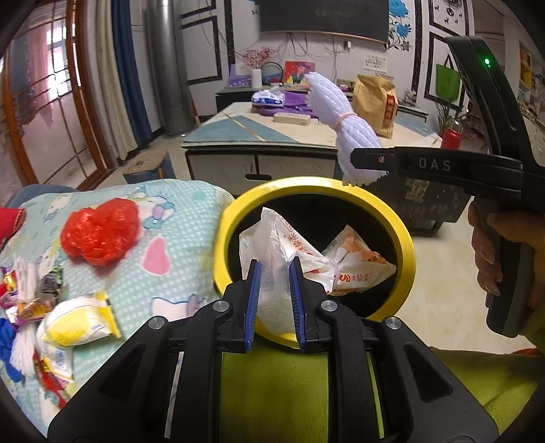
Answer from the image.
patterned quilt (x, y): [177, 239]
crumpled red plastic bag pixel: [100, 235]
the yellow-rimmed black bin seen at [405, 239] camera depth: 24.7 cm
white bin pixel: Not visible
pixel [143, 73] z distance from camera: 152.6 cm
